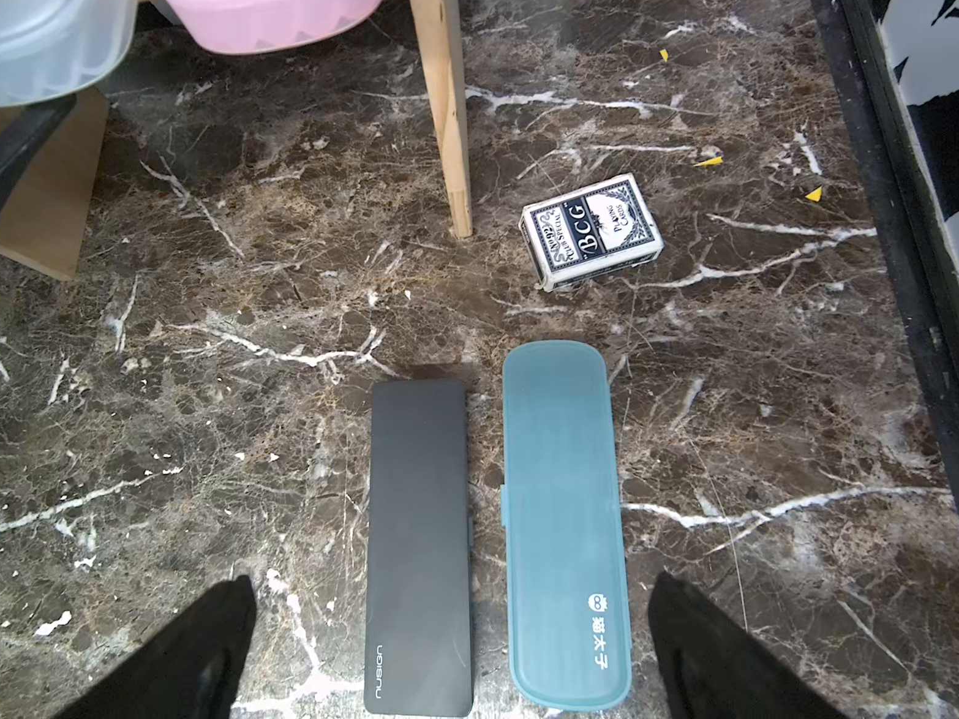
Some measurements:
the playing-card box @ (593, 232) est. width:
95 mm
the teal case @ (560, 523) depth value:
274 mm
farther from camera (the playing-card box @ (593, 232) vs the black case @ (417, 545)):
The playing-card box
